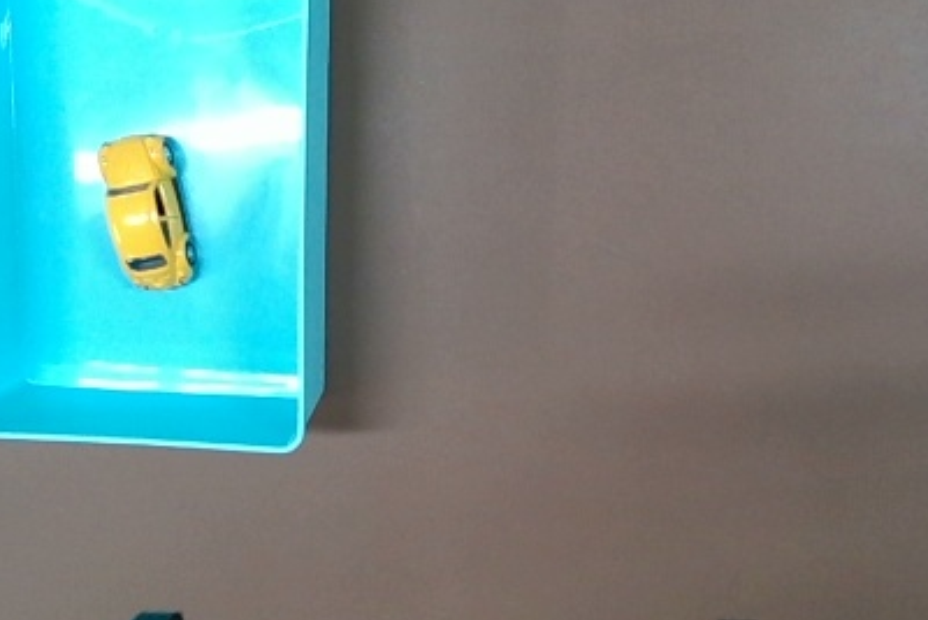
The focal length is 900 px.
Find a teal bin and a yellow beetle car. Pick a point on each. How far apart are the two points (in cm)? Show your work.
Teal bin: pixel (114, 419), depth ≈ 59.1 cm
Yellow beetle car: pixel (147, 214), depth ≈ 59.5 cm
Gap in the image plane ≈ 13.7 cm
Depth gap = 59.5 − 59.1 = 0.4 cm
Total distance = √(gap in the image plane² + depth gap²) = √(13.7² + 0.4²) = 13.7 cm
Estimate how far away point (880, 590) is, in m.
0.666
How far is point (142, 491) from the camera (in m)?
0.662
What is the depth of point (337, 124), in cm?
62.0
